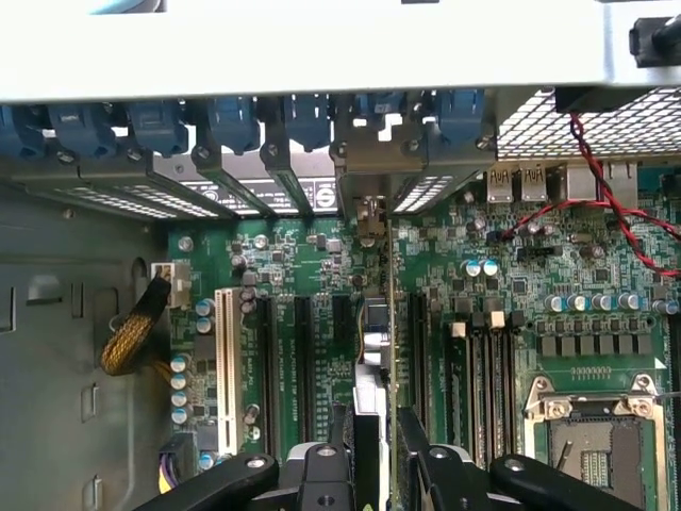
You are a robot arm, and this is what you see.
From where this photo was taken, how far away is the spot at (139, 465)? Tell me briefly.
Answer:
Depth: 207 mm.
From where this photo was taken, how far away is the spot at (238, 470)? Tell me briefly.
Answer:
Depth: 98 mm.
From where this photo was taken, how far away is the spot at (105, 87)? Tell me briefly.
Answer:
Depth: 80 mm.
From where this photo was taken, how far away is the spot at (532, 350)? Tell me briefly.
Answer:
Depth: 228 mm.
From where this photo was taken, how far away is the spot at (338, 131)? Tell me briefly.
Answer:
Depth: 121 mm.
